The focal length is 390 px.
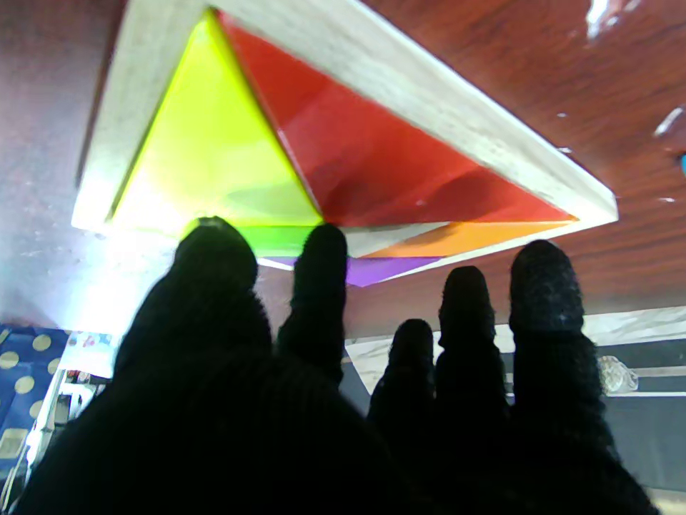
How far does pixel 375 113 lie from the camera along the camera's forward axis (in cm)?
9.1

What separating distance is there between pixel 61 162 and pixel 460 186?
12.7 centimetres

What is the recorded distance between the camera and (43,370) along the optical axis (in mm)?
710

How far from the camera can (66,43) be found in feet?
0.28

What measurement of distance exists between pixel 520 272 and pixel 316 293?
0.06m

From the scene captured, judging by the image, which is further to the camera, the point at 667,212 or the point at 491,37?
the point at 667,212

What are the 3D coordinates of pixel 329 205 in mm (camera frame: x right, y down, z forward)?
(-4, -18, 138)

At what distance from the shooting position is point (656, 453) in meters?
0.36

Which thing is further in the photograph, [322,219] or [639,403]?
[639,403]

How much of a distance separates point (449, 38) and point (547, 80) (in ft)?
0.10

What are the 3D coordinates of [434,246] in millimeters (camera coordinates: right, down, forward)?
(41, -5, 171)

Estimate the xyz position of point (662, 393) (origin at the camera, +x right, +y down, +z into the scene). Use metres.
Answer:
(0.321, 0.137, 0.370)

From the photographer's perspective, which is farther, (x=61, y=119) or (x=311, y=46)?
(x=61, y=119)

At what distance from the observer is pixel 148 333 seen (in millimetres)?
73

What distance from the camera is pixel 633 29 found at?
7.6cm

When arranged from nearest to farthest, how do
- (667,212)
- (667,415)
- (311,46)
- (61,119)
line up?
1. (311,46)
2. (61,119)
3. (667,212)
4. (667,415)

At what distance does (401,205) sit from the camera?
13.6 cm

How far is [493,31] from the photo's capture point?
0.261 feet

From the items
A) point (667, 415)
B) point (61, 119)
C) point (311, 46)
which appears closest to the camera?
point (311, 46)

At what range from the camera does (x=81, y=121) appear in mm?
110

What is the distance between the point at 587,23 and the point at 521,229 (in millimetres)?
88

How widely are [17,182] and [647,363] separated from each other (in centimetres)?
51.1

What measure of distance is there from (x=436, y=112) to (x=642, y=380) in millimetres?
445
